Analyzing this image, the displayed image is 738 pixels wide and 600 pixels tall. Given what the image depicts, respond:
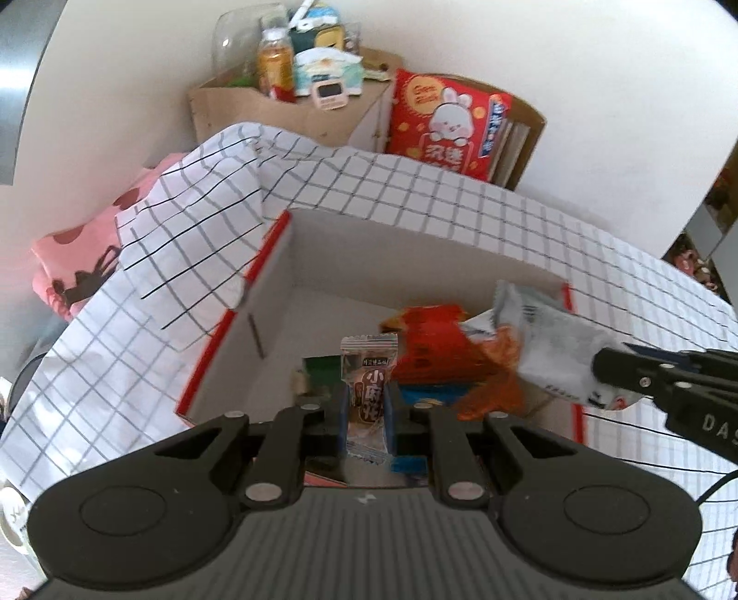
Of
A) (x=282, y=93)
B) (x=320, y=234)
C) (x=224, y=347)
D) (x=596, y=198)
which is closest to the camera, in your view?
(x=224, y=347)

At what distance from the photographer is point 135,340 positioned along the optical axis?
1.050 feet

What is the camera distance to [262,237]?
439 mm

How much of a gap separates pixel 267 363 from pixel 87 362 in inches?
8.21

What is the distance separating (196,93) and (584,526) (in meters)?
0.772

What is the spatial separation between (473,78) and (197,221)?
3.196ft

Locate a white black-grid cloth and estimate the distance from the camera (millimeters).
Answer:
(461, 203), 518 millimeters

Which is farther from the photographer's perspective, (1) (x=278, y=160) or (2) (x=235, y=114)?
(2) (x=235, y=114)

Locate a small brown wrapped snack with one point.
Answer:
(369,392)

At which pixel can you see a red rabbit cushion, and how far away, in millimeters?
[447,124], 898 millimeters

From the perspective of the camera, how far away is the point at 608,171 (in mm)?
962

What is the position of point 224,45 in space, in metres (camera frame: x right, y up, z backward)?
(-0.263, 0.489, -0.463)

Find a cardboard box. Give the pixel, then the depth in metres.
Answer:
(350, 244), 0.330 metres

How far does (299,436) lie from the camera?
8.3cm

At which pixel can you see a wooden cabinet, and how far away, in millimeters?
(276, 111), 543 millimeters

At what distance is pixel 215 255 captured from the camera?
404 millimetres

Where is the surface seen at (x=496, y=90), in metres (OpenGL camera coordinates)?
(0.412, 0.685, -0.874)

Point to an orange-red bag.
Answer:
(431, 351)

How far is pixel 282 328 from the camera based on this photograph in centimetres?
35.7

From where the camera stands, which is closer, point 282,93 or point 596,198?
point 282,93

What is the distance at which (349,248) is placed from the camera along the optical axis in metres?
0.334

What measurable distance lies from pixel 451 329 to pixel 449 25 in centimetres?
102.2

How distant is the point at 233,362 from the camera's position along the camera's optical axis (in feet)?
0.852
